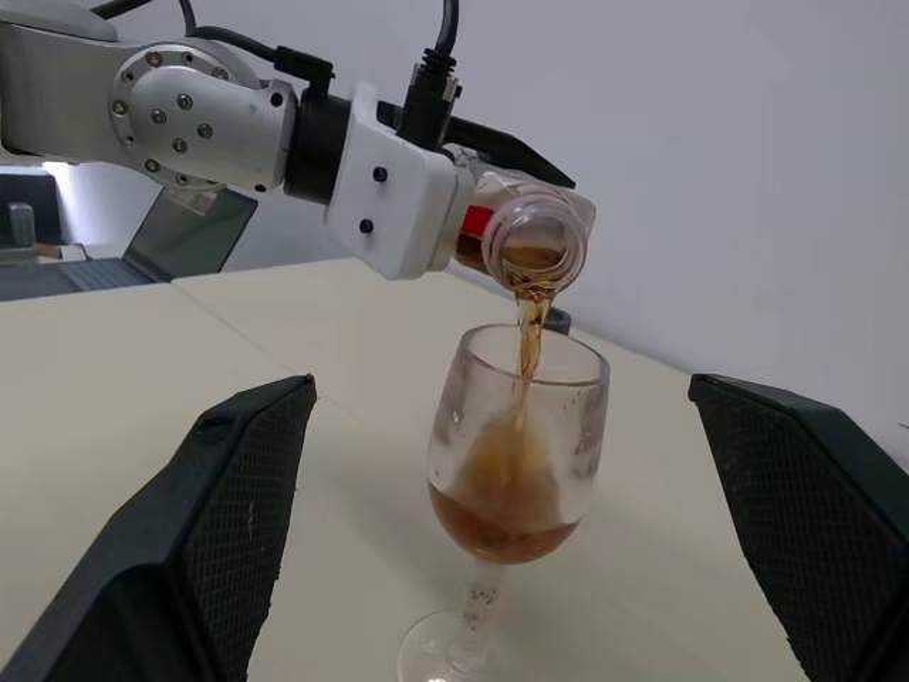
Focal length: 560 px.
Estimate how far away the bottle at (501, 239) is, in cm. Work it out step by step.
Real size: about 4.0 cm
Edges: (487, 275), (528, 175)
Size in pixels = sqrt((528 - 487)^2 + (275 - 175)^2) = 108 px
Depth = focal length * real size / size in pixels = 560 * 4.0 / 108 = 20.7 cm
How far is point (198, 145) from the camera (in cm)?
21.0
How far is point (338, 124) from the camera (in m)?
0.220
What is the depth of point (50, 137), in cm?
21.0
